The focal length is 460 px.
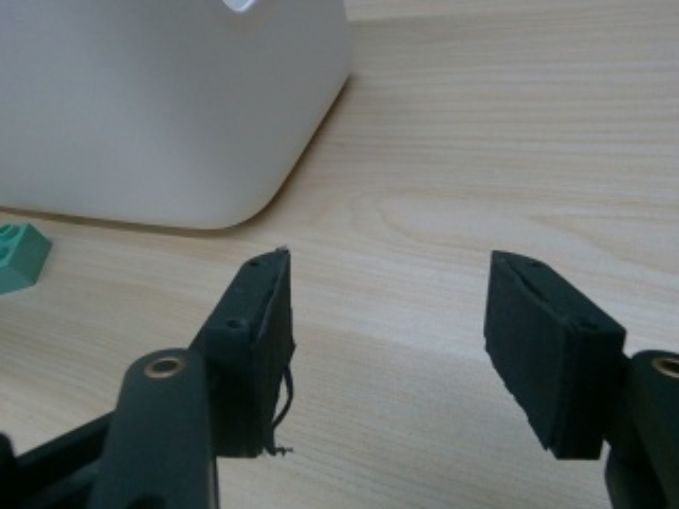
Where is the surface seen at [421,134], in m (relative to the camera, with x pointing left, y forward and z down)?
(-0.043, 0.242, -0.063)

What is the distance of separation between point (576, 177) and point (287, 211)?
0.436 ft

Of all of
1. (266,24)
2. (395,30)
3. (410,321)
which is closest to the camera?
(410,321)

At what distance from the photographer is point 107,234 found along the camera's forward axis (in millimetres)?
258

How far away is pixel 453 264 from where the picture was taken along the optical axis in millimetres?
183

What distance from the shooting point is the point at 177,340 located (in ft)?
0.640

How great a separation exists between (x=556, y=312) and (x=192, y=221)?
18.0cm

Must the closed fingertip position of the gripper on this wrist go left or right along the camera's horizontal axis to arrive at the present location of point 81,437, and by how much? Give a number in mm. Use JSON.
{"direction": "left", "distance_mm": 47}

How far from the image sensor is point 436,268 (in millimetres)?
184

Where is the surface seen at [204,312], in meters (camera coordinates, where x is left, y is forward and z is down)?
(0.058, 0.201, 0.025)

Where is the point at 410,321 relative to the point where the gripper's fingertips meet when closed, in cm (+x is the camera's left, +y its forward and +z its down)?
(-1.5, 6.0, 1.6)

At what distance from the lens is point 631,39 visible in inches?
9.85

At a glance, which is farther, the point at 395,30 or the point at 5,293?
the point at 395,30

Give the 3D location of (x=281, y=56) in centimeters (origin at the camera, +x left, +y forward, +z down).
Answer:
(2.6, 20.8, -9.0)

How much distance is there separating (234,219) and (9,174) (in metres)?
0.130

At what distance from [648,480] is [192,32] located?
0.176 meters

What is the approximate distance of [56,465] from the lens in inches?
2.42

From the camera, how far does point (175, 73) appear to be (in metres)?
0.163

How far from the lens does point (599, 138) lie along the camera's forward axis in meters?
0.207

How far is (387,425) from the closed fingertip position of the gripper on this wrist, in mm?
60

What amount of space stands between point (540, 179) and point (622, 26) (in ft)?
0.446

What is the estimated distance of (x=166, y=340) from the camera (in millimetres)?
197

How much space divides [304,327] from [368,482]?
0.063m

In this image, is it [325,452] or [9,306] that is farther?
[9,306]

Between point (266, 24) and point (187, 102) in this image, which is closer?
point (187, 102)

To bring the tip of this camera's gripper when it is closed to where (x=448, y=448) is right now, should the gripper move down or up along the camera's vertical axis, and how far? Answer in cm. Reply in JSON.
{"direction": "down", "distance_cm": 5.1}

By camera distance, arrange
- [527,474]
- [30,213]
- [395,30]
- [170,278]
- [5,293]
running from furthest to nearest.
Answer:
[395,30]
[30,213]
[5,293]
[170,278]
[527,474]
